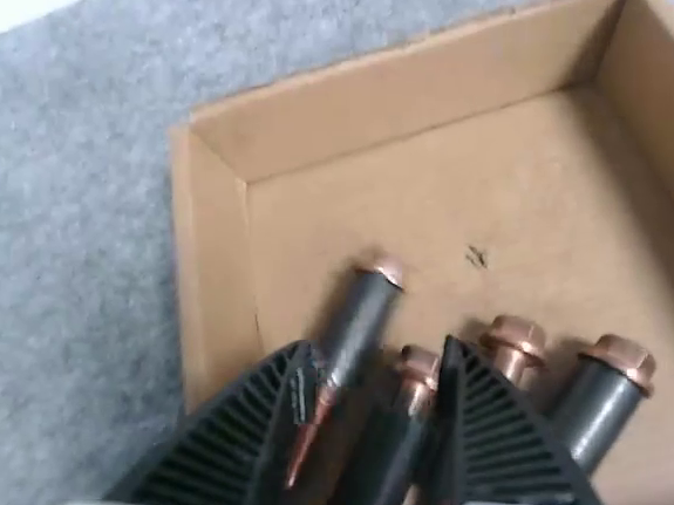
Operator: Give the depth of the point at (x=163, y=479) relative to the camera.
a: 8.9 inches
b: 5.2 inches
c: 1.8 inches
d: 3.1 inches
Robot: d
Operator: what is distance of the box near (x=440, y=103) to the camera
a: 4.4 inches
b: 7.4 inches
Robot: b
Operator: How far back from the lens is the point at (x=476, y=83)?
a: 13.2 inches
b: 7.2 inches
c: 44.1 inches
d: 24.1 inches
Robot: b
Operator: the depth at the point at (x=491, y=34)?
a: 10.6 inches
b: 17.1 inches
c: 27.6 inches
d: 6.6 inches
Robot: d
